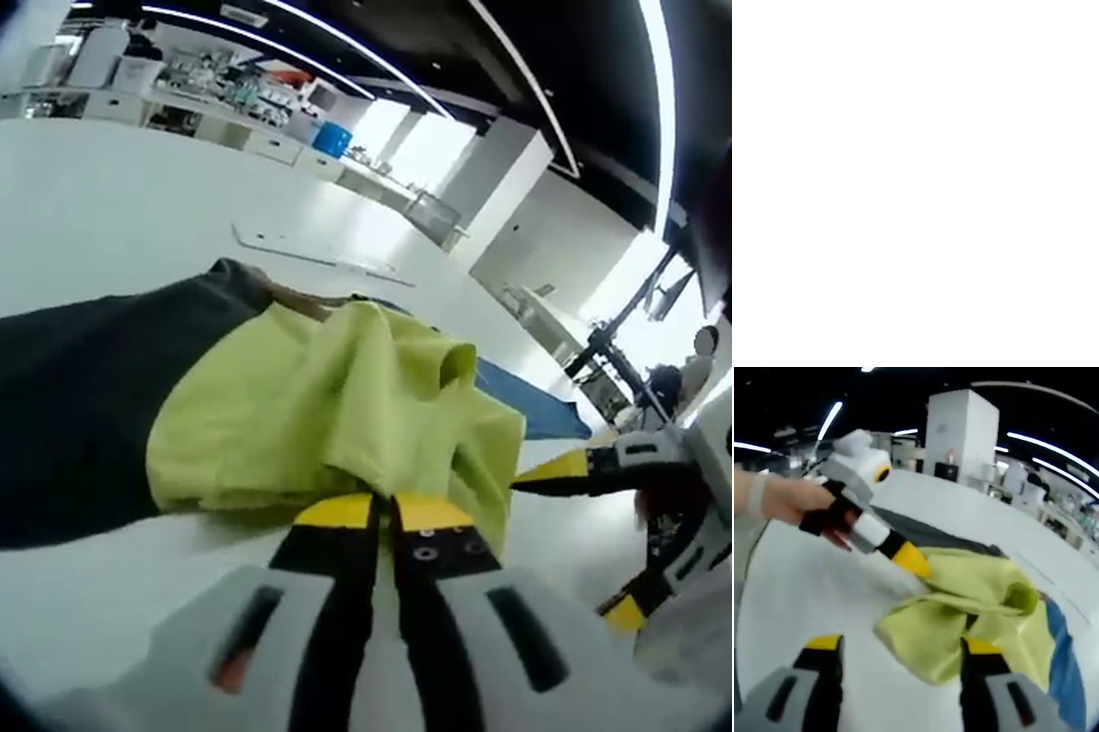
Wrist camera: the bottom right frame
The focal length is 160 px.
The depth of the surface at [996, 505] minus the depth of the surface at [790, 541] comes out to 51.7 cm.
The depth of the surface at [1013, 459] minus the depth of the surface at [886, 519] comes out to 377.1 cm.
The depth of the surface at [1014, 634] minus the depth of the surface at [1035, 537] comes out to -38.7 cm.
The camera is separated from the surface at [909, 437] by 456.6 cm.
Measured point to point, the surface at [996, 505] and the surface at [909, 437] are 531.6 cm apart.
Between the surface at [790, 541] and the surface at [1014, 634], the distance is 41.4 cm.
